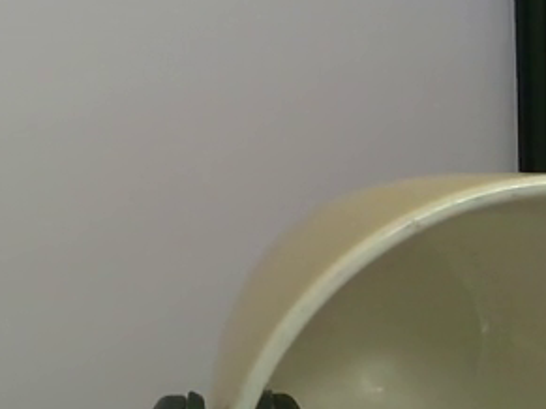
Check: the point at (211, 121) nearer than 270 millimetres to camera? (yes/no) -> no
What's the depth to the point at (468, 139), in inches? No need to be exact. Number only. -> 32
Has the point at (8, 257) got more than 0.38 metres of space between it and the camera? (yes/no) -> yes
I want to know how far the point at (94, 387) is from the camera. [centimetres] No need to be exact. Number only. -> 56
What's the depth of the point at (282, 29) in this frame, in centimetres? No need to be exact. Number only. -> 63
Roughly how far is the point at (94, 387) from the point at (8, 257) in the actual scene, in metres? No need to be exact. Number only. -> 0.13
